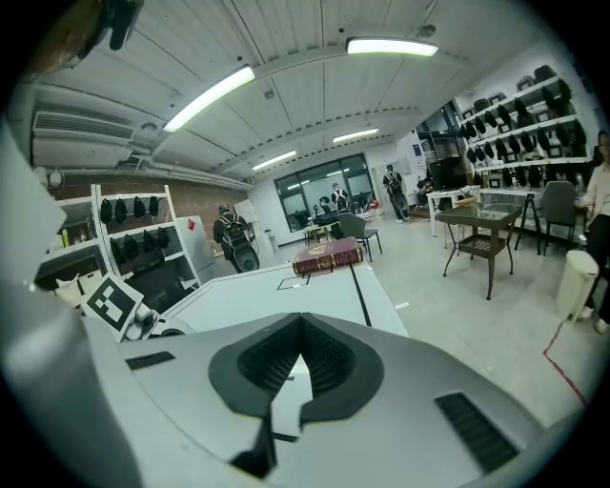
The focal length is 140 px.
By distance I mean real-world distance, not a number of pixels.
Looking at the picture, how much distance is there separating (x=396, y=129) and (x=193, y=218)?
5793 millimetres

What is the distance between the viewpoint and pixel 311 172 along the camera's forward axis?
4266mm

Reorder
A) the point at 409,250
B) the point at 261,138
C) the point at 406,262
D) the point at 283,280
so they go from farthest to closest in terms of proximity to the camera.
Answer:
the point at 261,138 > the point at 409,250 > the point at 406,262 > the point at 283,280

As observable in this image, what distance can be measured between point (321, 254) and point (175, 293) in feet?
5.079

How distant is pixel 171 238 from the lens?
5.097ft

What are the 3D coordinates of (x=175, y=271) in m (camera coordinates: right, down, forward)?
(-1.354, 0.308, 1.191)

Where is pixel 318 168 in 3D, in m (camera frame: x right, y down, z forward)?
(0.420, -2.319, 4.244)

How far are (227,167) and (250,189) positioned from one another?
117.6 cm

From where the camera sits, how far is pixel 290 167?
425.1 centimetres

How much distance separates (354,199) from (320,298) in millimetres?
4578

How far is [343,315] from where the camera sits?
23.5 cm

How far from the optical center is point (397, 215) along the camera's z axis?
3612 millimetres

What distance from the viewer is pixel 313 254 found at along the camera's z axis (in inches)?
18.70

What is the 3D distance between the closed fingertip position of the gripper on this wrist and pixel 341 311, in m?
0.176

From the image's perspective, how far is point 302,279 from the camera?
0.422 meters

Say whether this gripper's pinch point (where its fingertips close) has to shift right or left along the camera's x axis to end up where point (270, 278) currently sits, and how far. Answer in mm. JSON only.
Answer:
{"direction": "left", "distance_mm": 121}

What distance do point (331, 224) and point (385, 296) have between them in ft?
6.798

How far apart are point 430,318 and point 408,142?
5675 millimetres

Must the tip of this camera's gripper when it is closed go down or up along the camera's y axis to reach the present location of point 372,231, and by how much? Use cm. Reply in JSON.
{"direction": "up", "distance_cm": 22.1}

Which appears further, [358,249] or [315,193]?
[315,193]

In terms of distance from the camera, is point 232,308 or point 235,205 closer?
point 232,308

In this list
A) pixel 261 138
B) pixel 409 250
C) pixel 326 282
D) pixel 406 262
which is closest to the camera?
pixel 326 282

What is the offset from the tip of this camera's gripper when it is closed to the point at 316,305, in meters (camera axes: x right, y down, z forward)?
(0.031, 0.081, 0.181)

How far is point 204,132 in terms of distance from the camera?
1.865m

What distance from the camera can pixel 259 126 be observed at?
232.2 centimetres

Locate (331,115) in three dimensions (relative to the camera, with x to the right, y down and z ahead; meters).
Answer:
(0.567, -2.779, 2.556)

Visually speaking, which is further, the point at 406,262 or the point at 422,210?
the point at 422,210
